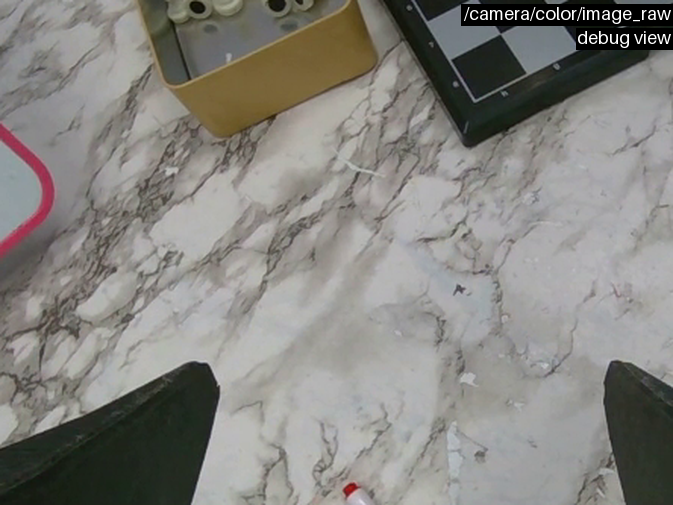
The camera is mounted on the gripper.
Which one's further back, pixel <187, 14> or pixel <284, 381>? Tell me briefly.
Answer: That would be pixel <187, 14>.
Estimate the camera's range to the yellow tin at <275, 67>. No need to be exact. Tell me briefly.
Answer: Estimated at 15 inches.
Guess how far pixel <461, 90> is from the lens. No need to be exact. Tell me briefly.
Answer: I'd say 14 inches.
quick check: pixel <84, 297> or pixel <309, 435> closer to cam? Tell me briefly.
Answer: Pixel <309, 435>, I think.
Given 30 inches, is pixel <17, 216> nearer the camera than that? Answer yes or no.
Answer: Yes.
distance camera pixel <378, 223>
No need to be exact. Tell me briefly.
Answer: 14 inches, roughly.
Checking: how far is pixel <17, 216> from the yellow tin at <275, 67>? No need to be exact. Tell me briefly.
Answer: That's roughly 6 inches.
